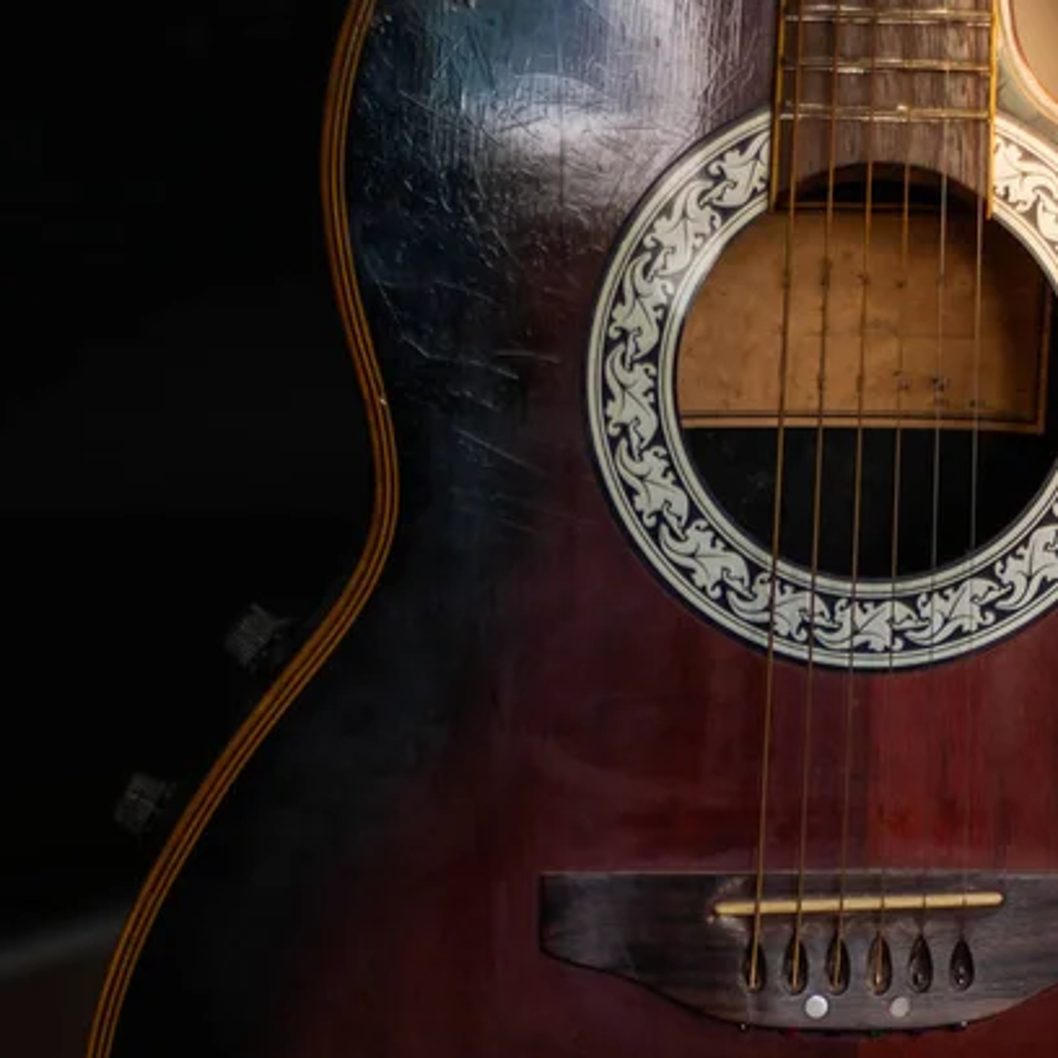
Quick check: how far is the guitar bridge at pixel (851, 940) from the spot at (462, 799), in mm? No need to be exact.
103 mm

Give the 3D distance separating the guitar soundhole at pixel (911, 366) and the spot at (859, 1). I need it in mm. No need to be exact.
116 mm

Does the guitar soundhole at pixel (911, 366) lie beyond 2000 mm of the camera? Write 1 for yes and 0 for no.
0

